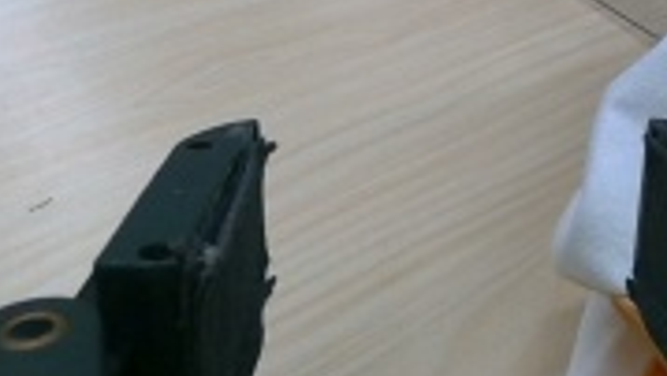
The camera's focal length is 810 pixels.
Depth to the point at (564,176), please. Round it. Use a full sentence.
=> The camera sees the point at (564,176) at a depth of 0.29 m.
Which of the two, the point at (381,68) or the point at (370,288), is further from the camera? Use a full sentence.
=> Of the point at (381,68) and the point at (370,288), the more remote from the camera is the point at (381,68).
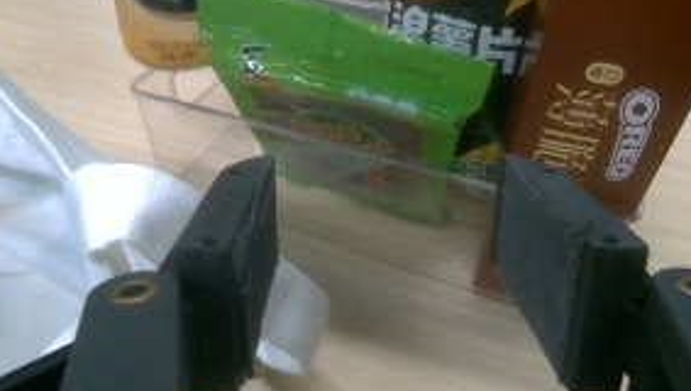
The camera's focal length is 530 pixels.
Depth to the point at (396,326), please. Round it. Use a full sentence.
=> The camera sees the point at (396,326) at a depth of 0.27 m.
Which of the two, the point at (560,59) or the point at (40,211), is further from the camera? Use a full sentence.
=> Of the point at (560,59) and the point at (40,211), the more remote from the camera is the point at (40,211).
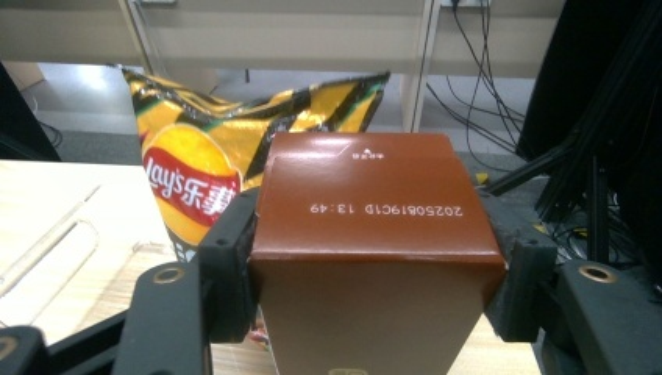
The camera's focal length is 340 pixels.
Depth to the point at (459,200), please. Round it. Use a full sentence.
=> The camera sees the point at (459,200) at a depth of 0.08 m.
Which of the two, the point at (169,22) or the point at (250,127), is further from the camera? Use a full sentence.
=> Of the point at (169,22) and the point at (250,127), the more remote from the camera is the point at (169,22).
